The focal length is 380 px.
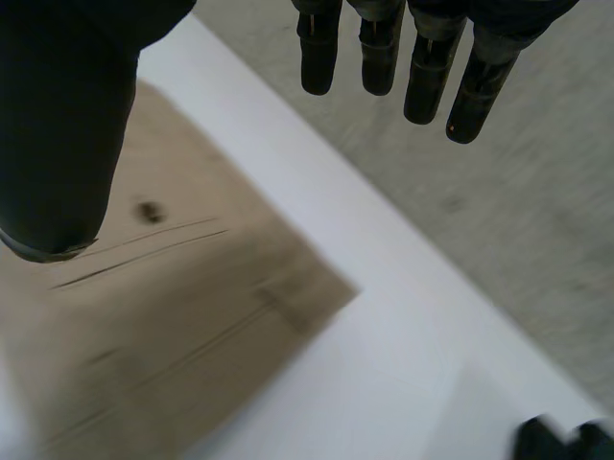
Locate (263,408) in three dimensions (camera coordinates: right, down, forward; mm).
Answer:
(-26, 117, 242)

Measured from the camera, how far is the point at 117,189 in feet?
0.985

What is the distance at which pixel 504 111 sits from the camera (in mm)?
520

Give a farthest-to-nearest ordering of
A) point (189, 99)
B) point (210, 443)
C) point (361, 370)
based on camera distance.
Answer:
point (189, 99), point (361, 370), point (210, 443)

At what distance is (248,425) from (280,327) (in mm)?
82

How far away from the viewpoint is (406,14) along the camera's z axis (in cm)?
55.7

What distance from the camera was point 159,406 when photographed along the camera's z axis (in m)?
0.208

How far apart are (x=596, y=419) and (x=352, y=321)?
42.1 centimetres

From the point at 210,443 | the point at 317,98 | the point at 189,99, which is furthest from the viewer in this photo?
the point at 317,98

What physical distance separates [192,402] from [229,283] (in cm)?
9.9

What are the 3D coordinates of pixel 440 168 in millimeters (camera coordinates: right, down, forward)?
(211, -91, 582)

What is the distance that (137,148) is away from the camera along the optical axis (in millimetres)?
348

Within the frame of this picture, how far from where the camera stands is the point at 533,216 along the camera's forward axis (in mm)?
529

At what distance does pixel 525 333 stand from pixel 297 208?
0.409m

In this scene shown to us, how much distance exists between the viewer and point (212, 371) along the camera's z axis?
0.240m

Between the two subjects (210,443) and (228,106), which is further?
(228,106)

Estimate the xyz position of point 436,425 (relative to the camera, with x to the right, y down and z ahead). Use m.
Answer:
(0.115, 0.171, 0.322)

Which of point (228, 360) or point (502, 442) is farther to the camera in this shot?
point (502, 442)

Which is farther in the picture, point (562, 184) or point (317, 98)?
point (317, 98)

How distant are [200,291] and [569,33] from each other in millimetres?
534

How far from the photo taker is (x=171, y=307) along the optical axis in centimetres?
25.4

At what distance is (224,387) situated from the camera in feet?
0.776

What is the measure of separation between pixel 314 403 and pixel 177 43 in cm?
57.0
